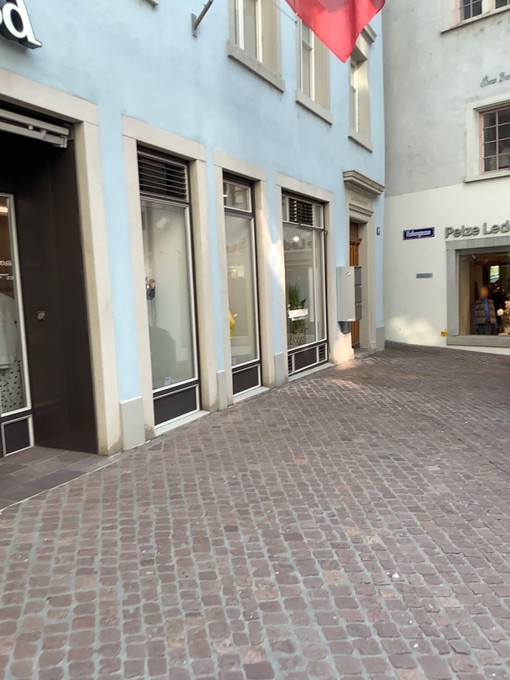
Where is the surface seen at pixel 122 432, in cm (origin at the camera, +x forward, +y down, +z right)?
(473, 79, -112)

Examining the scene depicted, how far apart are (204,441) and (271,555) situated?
2115mm

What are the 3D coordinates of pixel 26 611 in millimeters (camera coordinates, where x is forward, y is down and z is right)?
(2369, 1143, -961)

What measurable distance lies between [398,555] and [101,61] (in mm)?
4139

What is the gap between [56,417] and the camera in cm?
473

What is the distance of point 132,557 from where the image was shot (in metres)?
2.83

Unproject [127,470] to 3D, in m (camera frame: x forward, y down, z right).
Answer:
(4.18, 0.98, -0.95)

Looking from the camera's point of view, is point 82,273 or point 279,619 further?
point 82,273

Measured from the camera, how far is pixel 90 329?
4473 millimetres

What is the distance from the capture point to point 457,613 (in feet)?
8.13

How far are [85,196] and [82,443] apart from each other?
198 cm

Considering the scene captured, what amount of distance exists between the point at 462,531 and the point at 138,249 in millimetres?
3337

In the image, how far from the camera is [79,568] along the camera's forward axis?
272cm

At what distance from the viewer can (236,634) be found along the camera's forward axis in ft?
7.41

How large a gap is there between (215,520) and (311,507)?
0.63 meters

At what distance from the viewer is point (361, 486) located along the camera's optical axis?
3.95 metres

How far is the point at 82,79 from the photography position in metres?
4.29

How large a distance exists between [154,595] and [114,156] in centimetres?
348

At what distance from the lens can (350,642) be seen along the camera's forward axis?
2.24m
